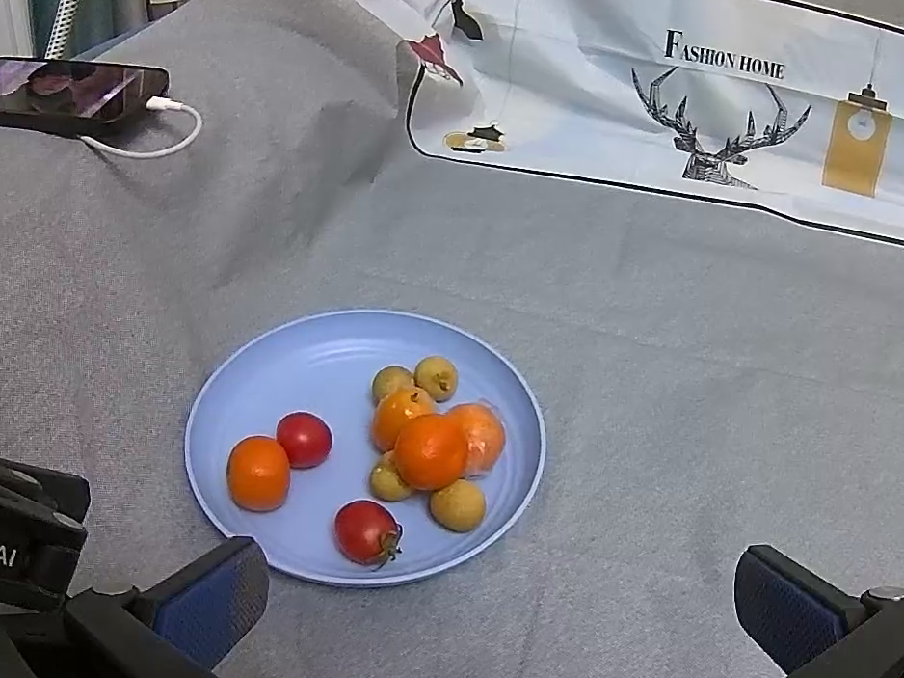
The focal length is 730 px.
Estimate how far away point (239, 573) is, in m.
0.117
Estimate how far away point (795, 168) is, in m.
0.699
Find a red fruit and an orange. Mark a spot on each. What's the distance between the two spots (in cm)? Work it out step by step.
Red fruit: at (366, 528), depth: about 34.2 cm
Orange: at (259, 468), depth: about 35.0 cm
Offset in the image plane: about 6.3 cm
Depth offset = 35.0 - 34.2 = 0.8 cm
Straight-line distance = sqrt(offset in the image plane^2 + depth offset^2) = sqrt(6.3^2 + 0.8^2) = 6.4 cm
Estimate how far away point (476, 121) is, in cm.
73.9
